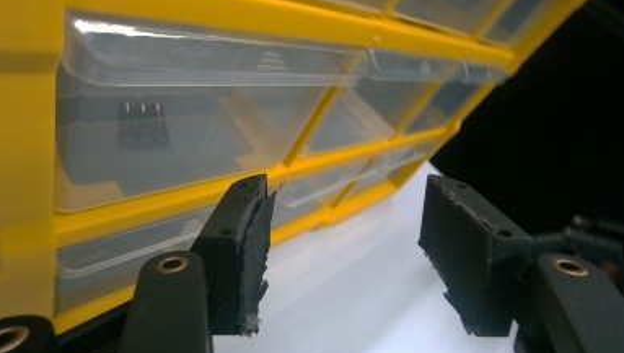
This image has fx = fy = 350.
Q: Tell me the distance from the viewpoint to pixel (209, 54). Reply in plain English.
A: Pixel (209, 54) has a depth from the camera of 10.3 centimeters.
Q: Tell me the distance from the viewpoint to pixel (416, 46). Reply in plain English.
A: Pixel (416, 46) has a depth from the camera of 18.6 centimeters.
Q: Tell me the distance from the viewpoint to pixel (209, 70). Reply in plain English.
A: Pixel (209, 70) has a depth from the camera of 10.6 centimeters.
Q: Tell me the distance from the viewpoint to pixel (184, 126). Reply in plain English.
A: Pixel (184, 126) has a depth from the camera of 13.6 centimeters.
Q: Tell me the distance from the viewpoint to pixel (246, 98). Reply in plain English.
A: Pixel (246, 98) has a depth from the camera of 14.6 centimeters.
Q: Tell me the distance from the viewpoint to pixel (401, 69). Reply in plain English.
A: Pixel (401, 69) has a depth from the camera of 18.9 centimeters.
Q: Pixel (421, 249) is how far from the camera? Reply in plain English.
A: The distance from the camera to pixel (421, 249) is 42.3 centimeters.
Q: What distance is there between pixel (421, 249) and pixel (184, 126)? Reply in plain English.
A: Pixel (184, 126) lies at a distance from pixel (421, 249) of about 35.6 centimeters.
